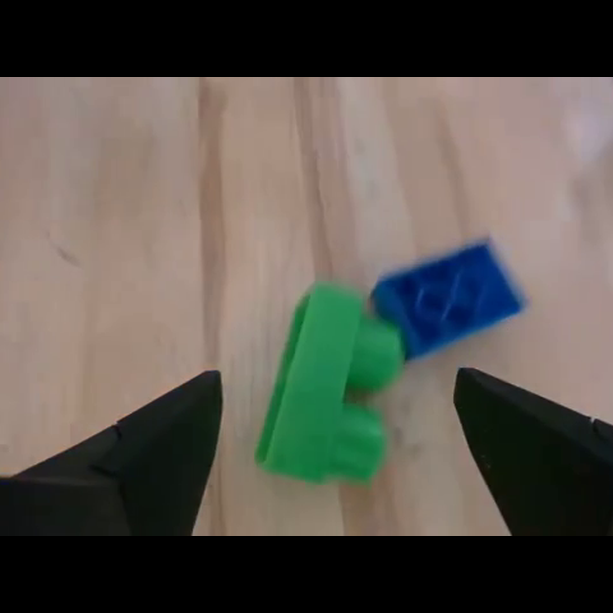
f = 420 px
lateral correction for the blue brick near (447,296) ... 0.05 metres to the right
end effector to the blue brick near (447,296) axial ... 0.06 metres
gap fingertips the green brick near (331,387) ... 0.04 metres
